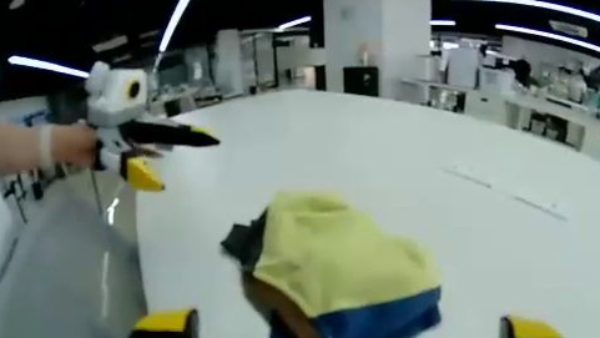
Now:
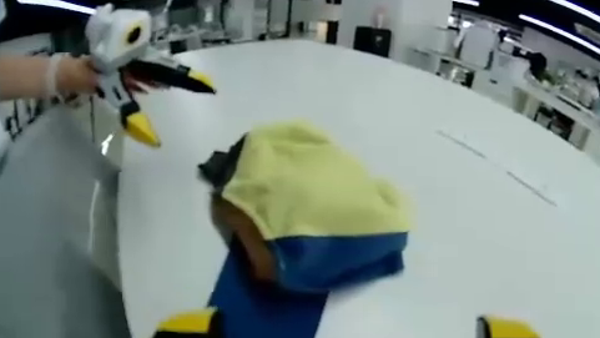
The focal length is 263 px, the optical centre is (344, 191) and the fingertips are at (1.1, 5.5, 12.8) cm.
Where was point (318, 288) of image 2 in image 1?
out of view
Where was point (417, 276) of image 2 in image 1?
[454, 324]
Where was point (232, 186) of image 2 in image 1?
[263, 265]
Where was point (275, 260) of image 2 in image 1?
[322, 336]
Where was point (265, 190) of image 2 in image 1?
[296, 266]
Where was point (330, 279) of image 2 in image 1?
out of view
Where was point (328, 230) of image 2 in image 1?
[367, 299]
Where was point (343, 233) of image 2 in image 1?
[381, 300]
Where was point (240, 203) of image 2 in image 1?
[274, 282]
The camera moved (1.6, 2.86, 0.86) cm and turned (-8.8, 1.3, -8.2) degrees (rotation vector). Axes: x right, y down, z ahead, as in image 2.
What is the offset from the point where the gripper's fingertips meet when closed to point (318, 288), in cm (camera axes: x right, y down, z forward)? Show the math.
Match in image 1: out of view, so can't triangulate
Depth by eye ~ 19.5 cm
Right of the camera ~ -2.0 cm
Down from the camera ~ 7.6 cm
From the fingertips = (right, down, depth) - fingertips = (-2.0, 7.6, 19.5) - (1.1, 5.5, 12.8) = (-3.1, 2.1, 6.7) cm
Is that point where the fingertips would close? no
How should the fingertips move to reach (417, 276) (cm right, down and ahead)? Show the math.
Match in image 1: (454, 324)
Lens distortion: too large to triangulate
Depth by eye ~ 22.1 cm
Right of the camera ~ 6.6 cm
Down from the camera ~ 7.6 cm
From the fingertips = (right, down, depth) - fingertips = (6.6, 7.6, 22.1) - (1.1, 5.5, 12.8) = (5.5, 2.1, 9.3) cm
Is that point where the fingertips would close? no
